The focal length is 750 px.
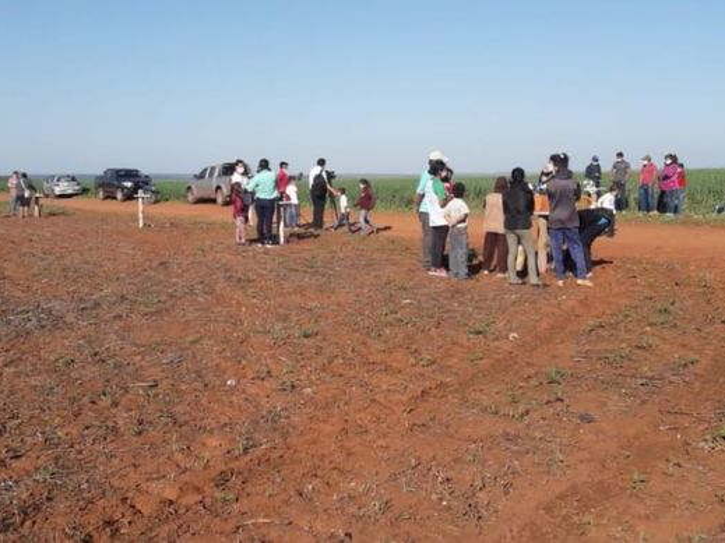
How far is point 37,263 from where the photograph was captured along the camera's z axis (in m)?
14.0

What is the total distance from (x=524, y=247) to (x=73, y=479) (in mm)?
7856

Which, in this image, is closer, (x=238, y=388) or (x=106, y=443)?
(x=106, y=443)

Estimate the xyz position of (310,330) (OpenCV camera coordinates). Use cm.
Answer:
(-60, 68, 870)

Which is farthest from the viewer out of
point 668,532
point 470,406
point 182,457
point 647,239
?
point 647,239

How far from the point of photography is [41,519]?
174 inches

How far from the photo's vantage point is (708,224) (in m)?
18.7

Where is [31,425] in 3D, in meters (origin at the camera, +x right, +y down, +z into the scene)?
(-2.55, 1.18, 5.79)

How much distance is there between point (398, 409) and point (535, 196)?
6.76m

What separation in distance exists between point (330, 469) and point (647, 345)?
440cm

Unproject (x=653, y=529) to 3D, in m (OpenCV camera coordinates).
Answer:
(1.64, 1.46, 4.21)

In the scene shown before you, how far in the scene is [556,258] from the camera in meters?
11.6

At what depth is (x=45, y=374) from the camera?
6.99 m

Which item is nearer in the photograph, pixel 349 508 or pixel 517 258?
pixel 349 508

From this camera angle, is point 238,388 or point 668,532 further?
point 238,388

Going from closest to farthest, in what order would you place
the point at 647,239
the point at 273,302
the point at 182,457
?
1. the point at 182,457
2. the point at 273,302
3. the point at 647,239

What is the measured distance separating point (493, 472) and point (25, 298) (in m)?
8.01

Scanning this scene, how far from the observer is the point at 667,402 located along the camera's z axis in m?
6.29

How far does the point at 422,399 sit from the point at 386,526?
87.4 inches

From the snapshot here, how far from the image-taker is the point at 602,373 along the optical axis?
710cm

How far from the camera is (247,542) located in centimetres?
422

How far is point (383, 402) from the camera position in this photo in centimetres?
640

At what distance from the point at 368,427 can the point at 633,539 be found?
226cm
